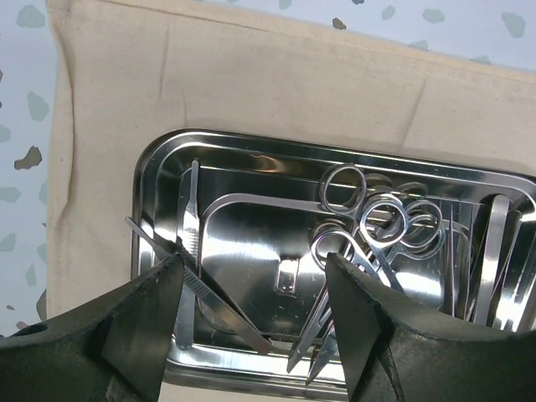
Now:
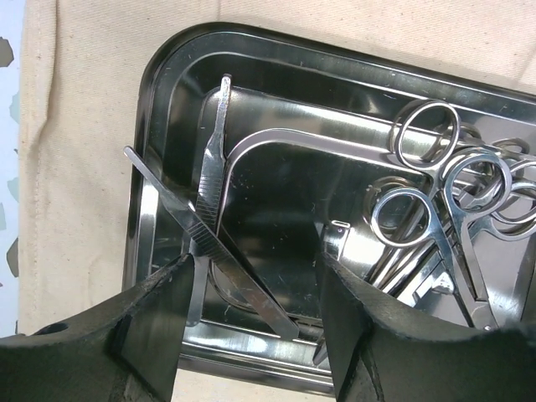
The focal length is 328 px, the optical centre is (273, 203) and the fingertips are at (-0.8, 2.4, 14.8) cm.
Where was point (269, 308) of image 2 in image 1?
[245, 329]
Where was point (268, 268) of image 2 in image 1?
[241, 297]
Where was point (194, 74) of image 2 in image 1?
[172, 161]
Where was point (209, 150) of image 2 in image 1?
[188, 211]
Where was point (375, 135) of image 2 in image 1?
[307, 191]
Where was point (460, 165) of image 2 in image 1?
[369, 208]
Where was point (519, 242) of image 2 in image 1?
[428, 260]
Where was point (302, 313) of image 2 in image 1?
[272, 331]
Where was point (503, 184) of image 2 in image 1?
[402, 219]
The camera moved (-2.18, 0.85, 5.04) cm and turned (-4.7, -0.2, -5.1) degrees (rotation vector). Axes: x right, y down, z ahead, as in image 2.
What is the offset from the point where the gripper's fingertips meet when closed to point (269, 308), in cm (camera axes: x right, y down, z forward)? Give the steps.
Same point in image 1: (245, 329)
Lens distortion: small
Without the rotation = (245, 329) rotated by (4.7, 0.2, 5.1) degrees = (237, 296)
Parallax in x = 237 − 269 = -32 px
Pixels from centre = 237 − 273 = -36 px
Depth = (focal length × move right − pixels from centre × move ahead) / parallax = (328 × (-2.18) − (-36) × 5.04) / (-32) = (-715.04 − (-181.44)) / (-32) = -533.6 / (-32) = 16.7 cm
Right of the camera = (x − centre x) × depth / focal length = (269 − 273) × 16.7 / 328 = -0.2 cm
Down from the camera = (y − centre y) × depth / focal length = (308 − 203) × 16.7 / 328 = 5.3 cm
From the fingertips = (right, down, depth) − fingertips = (-0.2, 5.3, 16.7) − (-0.8, 2.4, 14.8) = (0.6, 2.9, 1.9) cm
Is that point where the fingertips would close? no
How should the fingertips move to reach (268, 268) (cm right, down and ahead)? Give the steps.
Same point in image 1: (241, 297)
Lens distortion: small
Without the rotation = (241, 297) rotated by (4.7, 0.2, 5.1) degrees = (236, 265)
Parallax in x = 236 − 268 = -32 px
Pixels from centre = 236 − 273 = -37 px
Depth = (focal length × move right − pixels from centre × move ahead) / parallax = (328 × (-2.18) − (-37) × 5.04) / (-32) = (-715.04 − (-186.48)) / (-32) = -528.56 / (-32) = 16.5 cm
Right of the camera = (x − centre x) × depth / focal length = (268 − 273) × 16.5 / 328 = -0.3 cm
Down from the camera = (y − centre y) × depth / focal length = (268 − 203) × 16.5 / 328 = 3.3 cm
From the fingertips = (right, down, depth) − fingertips = (-0.3, 3.3, 16.5) − (-0.8, 2.4, 14.8) = (0.5, 0.9, 1.7) cm
Is that point where the fingertips would close? maybe
